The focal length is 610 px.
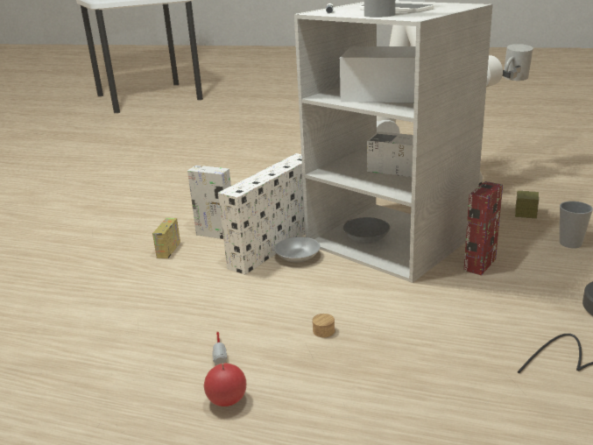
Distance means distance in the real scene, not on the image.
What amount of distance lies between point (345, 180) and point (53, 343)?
26.46 inches

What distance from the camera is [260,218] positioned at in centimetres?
135.6

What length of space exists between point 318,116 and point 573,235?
2.070 ft

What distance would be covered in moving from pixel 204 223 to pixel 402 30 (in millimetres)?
715

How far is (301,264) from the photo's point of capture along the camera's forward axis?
1.382 m

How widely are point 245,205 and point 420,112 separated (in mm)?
413

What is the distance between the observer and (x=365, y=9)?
1152 millimetres

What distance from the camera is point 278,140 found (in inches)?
87.63

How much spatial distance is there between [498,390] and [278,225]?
0.631m

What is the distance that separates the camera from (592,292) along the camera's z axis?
3.782 ft

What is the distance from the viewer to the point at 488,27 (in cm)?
125.4

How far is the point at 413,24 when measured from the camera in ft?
3.517

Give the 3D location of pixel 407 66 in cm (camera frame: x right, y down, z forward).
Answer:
(22.0, -31.0, 121.0)

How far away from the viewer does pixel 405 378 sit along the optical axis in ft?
3.326

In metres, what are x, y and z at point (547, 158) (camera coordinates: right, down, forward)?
(0.790, -0.200, 1.912)

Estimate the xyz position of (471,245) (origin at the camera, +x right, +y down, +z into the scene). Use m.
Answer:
(0.368, 0.049, 1.283)

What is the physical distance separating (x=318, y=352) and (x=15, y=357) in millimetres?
551

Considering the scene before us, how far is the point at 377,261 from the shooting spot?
53.56 inches
